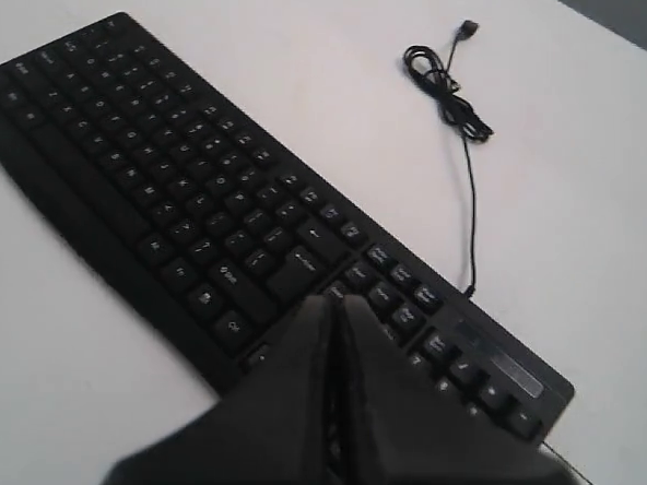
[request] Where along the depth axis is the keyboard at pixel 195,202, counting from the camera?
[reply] approx. 0.341 meters
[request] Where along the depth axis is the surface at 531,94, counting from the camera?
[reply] approx. 0.481 meters
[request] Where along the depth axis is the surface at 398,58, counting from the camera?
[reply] approx. 0.482 meters
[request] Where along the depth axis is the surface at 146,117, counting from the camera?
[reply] approx. 0.375 meters
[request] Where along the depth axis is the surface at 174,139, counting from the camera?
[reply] approx. 0.367 meters
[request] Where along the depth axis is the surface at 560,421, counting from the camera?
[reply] approx. 0.323 meters
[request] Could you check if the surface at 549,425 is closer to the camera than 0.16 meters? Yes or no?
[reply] no
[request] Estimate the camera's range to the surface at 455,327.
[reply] approx. 0.319 meters
